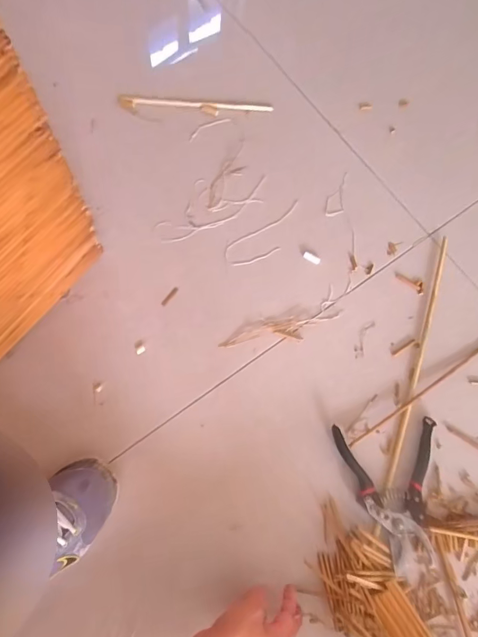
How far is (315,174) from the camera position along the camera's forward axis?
2.329 ft

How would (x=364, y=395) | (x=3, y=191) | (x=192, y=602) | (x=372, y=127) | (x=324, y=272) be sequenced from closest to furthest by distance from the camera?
(x=3, y=191)
(x=192, y=602)
(x=364, y=395)
(x=324, y=272)
(x=372, y=127)

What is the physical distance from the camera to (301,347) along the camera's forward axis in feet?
1.992

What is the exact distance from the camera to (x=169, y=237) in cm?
66.3

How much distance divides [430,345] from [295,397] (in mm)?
217

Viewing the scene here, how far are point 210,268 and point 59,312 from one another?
0.232m

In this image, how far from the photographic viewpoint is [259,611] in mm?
403

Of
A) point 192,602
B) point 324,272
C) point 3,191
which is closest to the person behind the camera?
point 3,191

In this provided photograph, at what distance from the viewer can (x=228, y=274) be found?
2.128ft

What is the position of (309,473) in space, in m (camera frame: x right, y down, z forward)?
(0.094, 0.210, 0.543)

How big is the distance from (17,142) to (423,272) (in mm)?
556

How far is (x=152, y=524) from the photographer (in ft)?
1.707

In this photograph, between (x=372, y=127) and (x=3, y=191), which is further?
(x=372, y=127)

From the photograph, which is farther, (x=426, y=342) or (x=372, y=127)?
(x=372, y=127)

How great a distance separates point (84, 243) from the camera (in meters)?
0.580

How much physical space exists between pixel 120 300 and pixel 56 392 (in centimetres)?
15.9

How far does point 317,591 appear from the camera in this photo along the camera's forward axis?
476 mm

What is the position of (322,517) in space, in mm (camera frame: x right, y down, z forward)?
(109, 262, 522)

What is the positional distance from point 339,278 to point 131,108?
17.97 inches

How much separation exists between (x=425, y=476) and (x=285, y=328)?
0.280 metres

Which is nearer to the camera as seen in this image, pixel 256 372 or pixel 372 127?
pixel 256 372

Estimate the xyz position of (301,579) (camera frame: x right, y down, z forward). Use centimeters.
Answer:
(7.8, 32.7, 48.7)

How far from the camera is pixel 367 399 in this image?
23.03 inches
